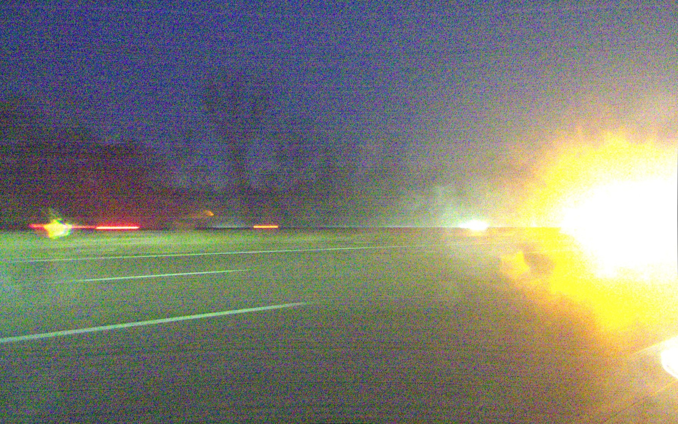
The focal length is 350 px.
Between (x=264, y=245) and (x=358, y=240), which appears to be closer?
(x=264, y=245)

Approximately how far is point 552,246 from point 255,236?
1384 cm

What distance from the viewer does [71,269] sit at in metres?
8.18

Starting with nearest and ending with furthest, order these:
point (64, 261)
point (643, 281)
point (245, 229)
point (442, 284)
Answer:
point (442, 284), point (643, 281), point (64, 261), point (245, 229)

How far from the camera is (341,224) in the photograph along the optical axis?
19.5 m

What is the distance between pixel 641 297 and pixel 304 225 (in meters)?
14.0

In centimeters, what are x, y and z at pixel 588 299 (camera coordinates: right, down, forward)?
(444, 146, 624)

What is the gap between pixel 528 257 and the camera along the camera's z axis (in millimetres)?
12459

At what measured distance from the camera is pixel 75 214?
1867cm

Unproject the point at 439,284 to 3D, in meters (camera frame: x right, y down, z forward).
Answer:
(2.09, 1.42, 7.39)

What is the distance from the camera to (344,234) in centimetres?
1633

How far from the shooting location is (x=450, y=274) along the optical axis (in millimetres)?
8561

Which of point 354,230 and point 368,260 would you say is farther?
point 354,230

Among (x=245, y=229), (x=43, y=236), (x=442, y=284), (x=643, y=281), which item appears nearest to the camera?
(x=442, y=284)

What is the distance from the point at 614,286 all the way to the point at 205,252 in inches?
454

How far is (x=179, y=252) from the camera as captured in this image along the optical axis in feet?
38.9

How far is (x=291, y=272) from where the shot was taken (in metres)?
8.55

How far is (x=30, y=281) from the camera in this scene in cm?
689

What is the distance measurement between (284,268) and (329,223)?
10.4 m

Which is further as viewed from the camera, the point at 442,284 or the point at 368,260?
the point at 368,260

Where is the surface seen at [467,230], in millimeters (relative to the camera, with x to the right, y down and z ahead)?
(7500, 883, 20704)

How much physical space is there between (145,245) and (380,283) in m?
8.88

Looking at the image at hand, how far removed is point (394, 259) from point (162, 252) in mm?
7722
